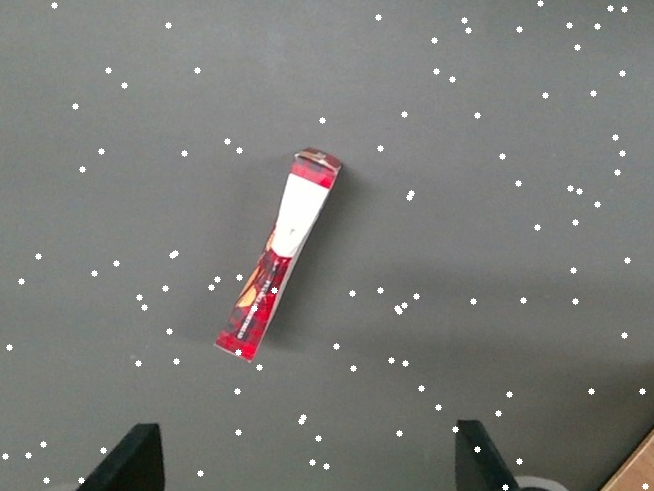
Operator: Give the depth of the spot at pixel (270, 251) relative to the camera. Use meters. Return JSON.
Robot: {"answer_m": 0.474}
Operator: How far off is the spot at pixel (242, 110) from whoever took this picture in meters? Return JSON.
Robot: {"answer_m": 0.551}
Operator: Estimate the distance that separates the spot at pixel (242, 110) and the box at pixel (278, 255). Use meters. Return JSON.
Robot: {"answer_m": 0.182}
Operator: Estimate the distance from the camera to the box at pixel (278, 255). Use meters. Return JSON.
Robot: {"answer_m": 0.467}
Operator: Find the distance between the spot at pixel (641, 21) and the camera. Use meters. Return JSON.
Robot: {"answer_m": 0.494}
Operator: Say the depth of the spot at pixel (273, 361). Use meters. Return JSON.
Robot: {"answer_m": 0.611}
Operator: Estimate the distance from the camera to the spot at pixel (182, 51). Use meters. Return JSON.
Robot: {"answer_m": 0.544}
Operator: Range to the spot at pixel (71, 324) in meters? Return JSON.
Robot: {"answer_m": 0.626}
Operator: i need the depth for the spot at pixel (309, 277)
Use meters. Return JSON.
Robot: {"answer_m": 0.584}
